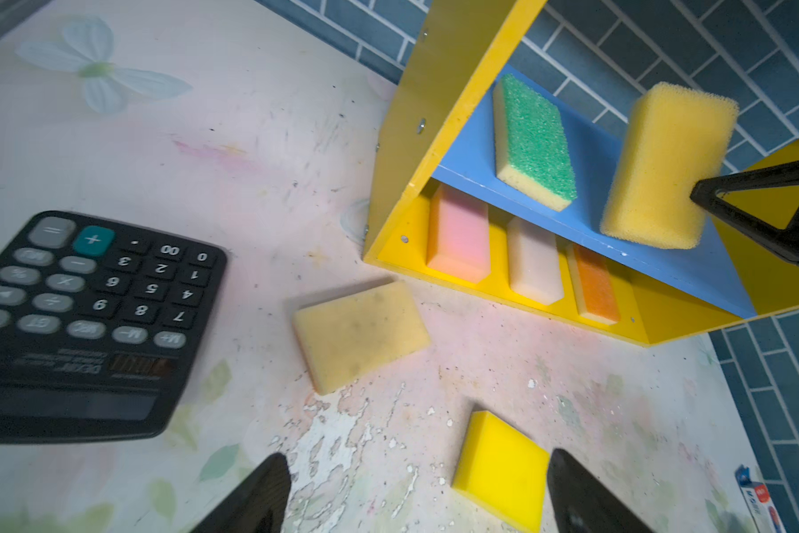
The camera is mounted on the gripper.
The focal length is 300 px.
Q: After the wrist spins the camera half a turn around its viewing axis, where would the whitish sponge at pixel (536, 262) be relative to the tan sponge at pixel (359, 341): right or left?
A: Left
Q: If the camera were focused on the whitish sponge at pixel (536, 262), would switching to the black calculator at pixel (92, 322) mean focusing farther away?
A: No
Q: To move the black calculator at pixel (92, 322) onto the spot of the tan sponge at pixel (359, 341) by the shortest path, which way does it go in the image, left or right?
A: Right
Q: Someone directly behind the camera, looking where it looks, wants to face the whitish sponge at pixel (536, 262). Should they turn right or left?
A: Right
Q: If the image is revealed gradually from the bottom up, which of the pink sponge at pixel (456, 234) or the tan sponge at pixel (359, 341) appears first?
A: The tan sponge
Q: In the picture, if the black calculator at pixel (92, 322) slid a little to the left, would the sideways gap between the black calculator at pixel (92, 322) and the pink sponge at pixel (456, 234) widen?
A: Yes
